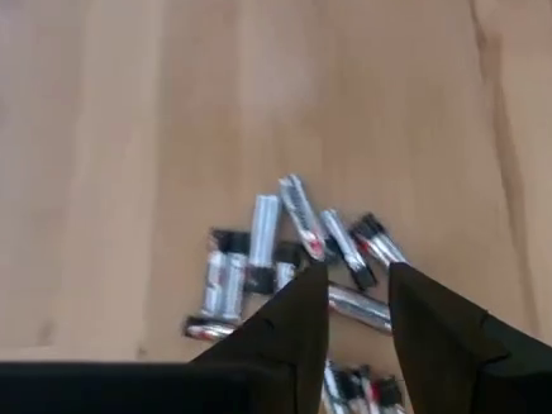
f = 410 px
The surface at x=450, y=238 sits 20.3 cm from the camera.
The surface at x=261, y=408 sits 3.8 cm from the camera.
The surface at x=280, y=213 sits 21.9 cm from the camera.
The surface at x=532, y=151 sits 20.7 cm from the camera.
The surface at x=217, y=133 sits 23.9 cm from the camera.
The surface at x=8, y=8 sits 28.7 cm from the camera.
